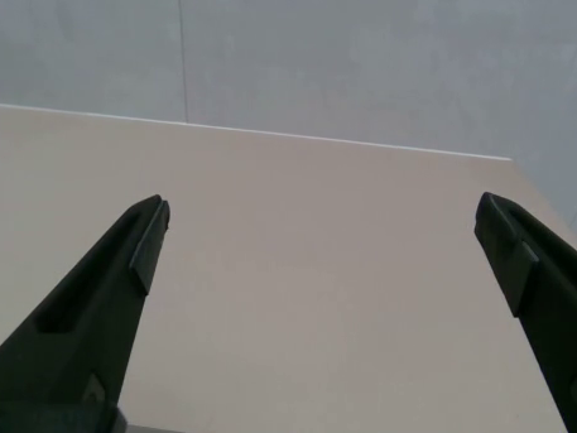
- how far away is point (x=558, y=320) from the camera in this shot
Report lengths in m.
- ~0.082 m.
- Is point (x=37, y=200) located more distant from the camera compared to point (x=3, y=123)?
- No.
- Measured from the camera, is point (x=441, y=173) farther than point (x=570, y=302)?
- Yes.
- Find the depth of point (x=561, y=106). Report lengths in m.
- ~0.699 m.
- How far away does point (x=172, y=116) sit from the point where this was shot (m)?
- ~0.764 m.
